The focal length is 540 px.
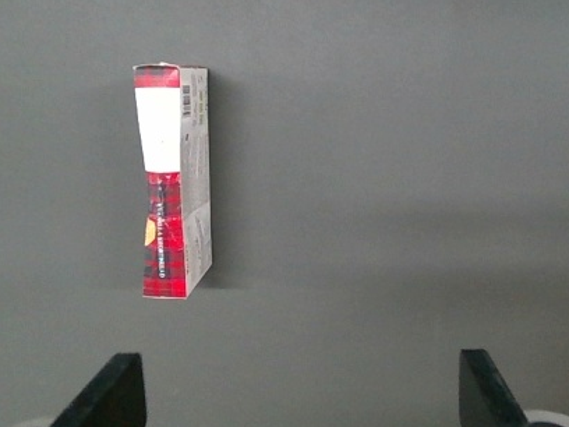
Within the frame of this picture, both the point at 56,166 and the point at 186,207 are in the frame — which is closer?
the point at 186,207

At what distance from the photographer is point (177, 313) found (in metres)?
0.60

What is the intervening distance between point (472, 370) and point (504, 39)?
1.470ft

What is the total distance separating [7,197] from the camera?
0.58 metres

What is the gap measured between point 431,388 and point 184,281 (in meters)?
0.30

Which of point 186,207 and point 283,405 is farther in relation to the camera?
point 283,405

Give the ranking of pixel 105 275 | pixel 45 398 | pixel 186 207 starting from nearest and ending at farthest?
pixel 186 207 < pixel 105 275 < pixel 45 398

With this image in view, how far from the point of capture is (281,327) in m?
0.59

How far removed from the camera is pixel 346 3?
19.59 inches

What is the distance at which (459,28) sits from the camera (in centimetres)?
49.2

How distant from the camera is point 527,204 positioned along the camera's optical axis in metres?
0.53

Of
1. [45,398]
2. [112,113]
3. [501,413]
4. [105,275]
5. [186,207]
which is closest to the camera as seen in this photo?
[501,413]

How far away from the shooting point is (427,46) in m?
0.50

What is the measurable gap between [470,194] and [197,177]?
0.887ft

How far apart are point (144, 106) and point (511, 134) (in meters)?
0.34

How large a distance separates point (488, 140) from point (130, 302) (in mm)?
412

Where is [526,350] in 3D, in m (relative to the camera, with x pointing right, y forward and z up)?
(0.263, 0.572, -0.150)

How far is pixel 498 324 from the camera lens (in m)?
0.57

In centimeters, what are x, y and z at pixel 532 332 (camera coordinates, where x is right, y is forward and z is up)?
(26.6, 56.6, -12.9)

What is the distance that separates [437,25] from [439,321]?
0.31m

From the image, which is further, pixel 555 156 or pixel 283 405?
pixel 283 405

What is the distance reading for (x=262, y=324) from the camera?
594 mm

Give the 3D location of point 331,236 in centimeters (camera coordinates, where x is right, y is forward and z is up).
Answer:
(4.9, 56.1, -2.3)
